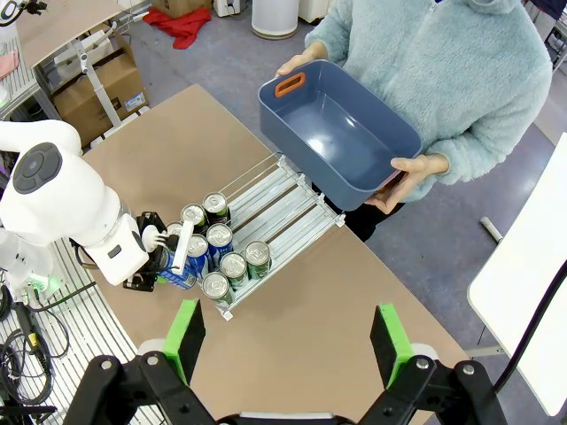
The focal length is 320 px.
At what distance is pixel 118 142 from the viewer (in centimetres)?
88.2

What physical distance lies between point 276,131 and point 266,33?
216.8 centimetres

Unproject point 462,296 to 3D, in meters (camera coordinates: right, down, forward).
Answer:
(1.082, 0.466, 1.671)

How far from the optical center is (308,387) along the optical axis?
64.4 centimetres

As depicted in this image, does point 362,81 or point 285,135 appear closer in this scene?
point 285,135

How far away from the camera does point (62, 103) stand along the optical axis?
1.58 metres

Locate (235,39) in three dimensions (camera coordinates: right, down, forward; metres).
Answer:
(-0.397, -1.511, 2.371)

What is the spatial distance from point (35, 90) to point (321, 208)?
5.281 ft

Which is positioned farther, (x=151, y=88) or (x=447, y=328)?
(x=151, y=88)

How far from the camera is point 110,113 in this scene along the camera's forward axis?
175.6 centimetres

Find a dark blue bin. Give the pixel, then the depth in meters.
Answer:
(341, 133), 0.675 meters

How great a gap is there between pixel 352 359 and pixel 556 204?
0.99 m

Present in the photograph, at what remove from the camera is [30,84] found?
3.921 ft

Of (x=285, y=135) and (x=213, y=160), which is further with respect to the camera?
(x=213, y=160)

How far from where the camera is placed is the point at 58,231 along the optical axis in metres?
0.32

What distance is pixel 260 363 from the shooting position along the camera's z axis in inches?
26.08

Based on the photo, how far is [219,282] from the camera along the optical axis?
0.59 metres

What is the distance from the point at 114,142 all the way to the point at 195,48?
1.87 metres
